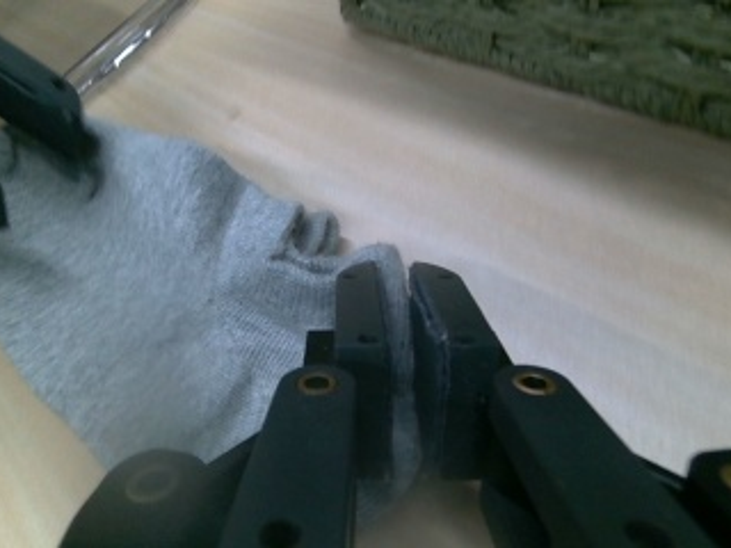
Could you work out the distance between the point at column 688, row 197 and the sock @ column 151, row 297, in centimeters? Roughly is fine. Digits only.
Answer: 13
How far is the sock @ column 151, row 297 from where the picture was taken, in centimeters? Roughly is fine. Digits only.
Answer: 13
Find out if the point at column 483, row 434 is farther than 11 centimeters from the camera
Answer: No.
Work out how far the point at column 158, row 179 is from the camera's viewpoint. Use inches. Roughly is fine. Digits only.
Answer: 6
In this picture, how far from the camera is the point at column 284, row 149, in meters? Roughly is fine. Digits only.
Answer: 0.16
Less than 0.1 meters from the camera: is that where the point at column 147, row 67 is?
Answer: No.
